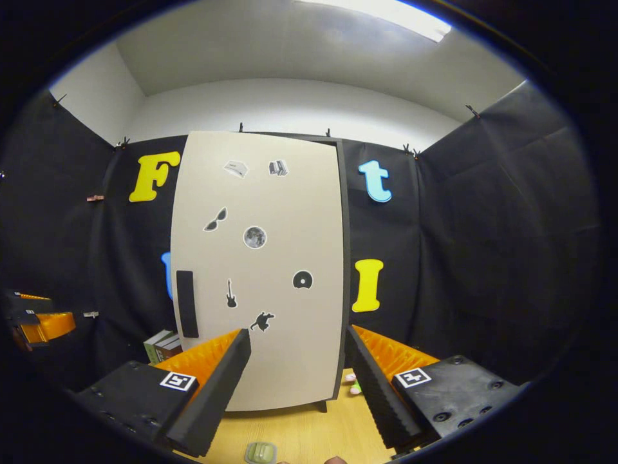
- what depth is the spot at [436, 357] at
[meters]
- 0.774 m
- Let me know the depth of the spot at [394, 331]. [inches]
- 40.7 in
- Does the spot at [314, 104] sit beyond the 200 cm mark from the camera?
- nope
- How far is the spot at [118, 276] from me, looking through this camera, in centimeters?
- 57.3 cm
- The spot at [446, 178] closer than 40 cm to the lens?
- nope
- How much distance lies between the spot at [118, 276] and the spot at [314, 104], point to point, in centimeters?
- 155.0 cm
